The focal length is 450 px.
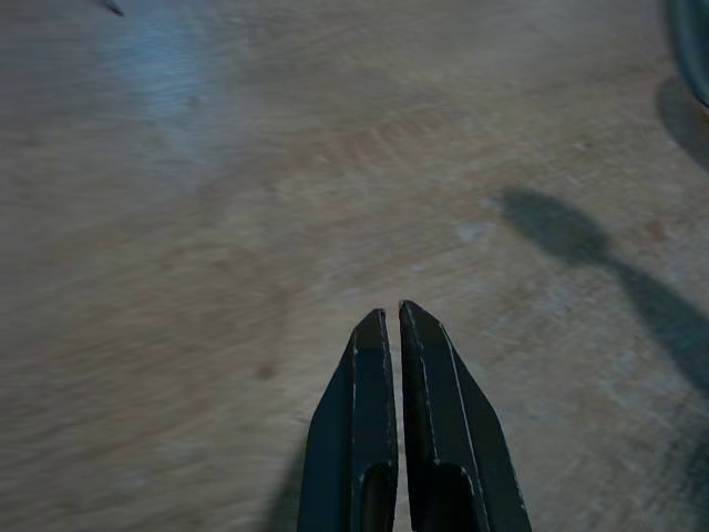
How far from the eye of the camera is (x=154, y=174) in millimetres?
181

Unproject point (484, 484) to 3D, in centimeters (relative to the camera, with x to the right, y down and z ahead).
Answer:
(1.7, 3.1, 6.3)

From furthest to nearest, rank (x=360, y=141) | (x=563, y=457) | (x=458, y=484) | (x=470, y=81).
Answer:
(x=470, y=81) → (x=360, y=141) → (x=563, y=457) → (x=458, y=484)

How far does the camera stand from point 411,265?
18.0 cm

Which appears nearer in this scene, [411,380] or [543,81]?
[411,380]

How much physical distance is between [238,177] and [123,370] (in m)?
0.089

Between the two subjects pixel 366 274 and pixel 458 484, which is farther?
pixel 366 274

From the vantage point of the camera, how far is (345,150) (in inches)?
8.35

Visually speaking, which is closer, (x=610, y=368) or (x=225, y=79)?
(x=610, y=368)

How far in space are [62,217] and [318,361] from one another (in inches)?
4.12

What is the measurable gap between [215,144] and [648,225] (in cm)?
20.9

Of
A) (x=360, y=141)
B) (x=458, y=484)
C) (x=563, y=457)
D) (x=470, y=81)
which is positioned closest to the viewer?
(x=458, y=484)

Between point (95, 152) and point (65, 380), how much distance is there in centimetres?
9.6

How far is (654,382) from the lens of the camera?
17.0cm

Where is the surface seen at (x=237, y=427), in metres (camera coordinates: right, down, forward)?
(-0.036, 0.047, 0.132)

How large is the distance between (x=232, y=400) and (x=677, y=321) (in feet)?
0.595

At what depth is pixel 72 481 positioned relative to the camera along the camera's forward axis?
116 millimetres

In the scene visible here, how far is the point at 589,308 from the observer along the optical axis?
0.186 meters

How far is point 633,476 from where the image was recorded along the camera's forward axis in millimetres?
147

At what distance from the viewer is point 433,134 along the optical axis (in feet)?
0.762

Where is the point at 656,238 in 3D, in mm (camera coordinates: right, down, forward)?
(142, -12, 219)

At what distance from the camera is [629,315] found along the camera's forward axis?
0.188m

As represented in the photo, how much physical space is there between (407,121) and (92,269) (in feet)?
0.523
